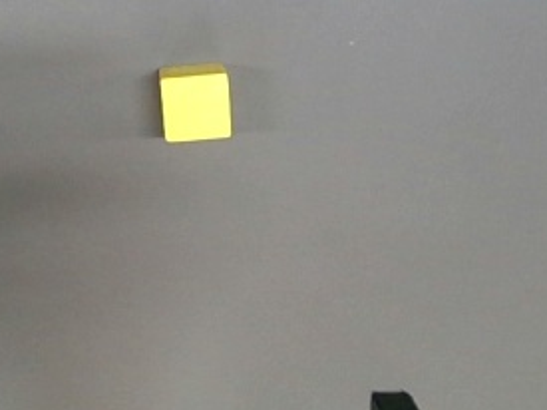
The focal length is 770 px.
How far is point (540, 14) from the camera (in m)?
0.61
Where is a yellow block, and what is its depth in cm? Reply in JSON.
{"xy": [193, 90], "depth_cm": 56.5}
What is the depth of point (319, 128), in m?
0.62
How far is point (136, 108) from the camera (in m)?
0.61
